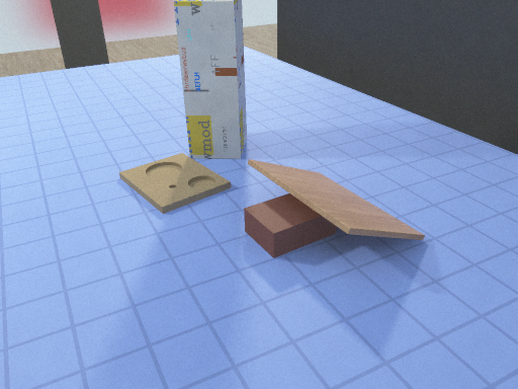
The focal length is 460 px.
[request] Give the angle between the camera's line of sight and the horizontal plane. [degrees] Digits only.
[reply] 29
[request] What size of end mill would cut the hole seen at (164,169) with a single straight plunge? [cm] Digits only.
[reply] 4.3
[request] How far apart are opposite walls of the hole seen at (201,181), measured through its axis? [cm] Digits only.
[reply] 3.1
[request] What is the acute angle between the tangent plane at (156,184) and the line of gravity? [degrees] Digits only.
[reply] 90
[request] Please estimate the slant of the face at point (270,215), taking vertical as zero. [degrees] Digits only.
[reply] 90
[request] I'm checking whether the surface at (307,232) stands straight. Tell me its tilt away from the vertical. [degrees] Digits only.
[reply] 0
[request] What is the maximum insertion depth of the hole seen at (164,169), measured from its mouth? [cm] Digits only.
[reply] 0.4
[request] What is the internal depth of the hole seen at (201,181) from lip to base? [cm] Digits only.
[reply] 0.5
